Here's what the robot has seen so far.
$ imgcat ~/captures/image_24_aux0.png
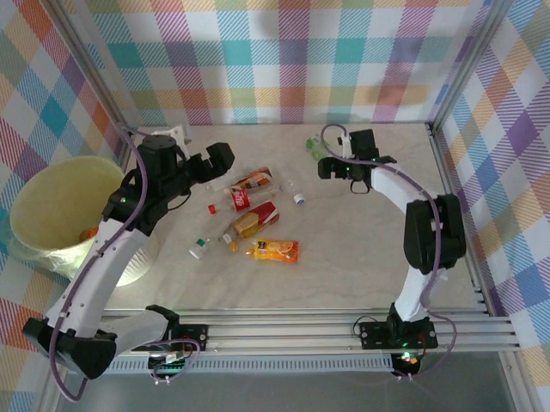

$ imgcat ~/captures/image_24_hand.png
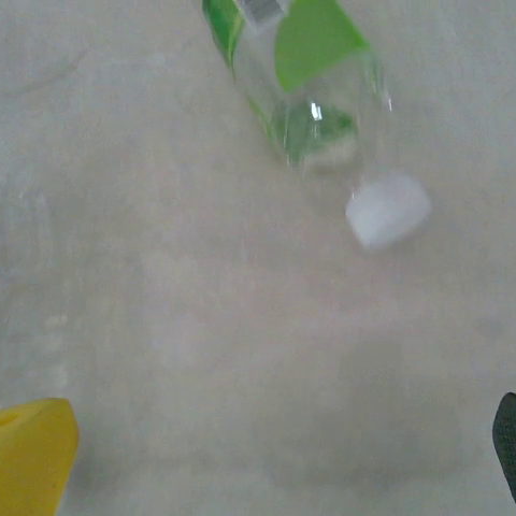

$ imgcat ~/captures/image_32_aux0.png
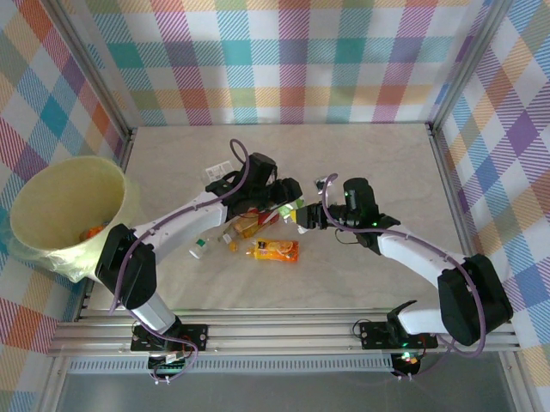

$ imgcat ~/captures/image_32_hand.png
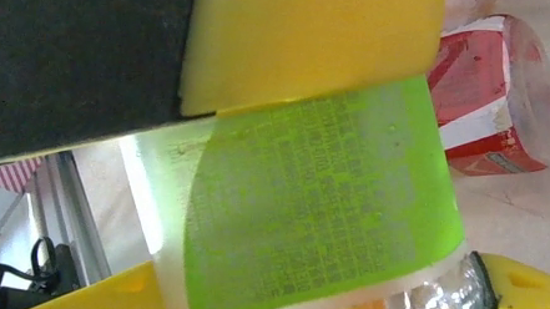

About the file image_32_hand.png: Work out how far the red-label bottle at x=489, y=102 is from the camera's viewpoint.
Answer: About 0.202 m from the camera.
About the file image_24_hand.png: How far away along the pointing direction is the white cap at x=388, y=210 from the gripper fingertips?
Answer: 0.091 m along the approach axis.
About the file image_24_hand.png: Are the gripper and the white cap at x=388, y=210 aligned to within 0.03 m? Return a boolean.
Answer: False
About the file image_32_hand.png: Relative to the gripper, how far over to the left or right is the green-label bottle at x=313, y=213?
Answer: For the green-label bottle at x=313, y=213: 0.002 m to the left.
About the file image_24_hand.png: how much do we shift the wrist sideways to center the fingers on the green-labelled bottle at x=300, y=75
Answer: Looks like 0.007 m to the right.
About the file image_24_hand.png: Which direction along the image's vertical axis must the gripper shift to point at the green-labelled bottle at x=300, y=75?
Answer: Needs to go up.
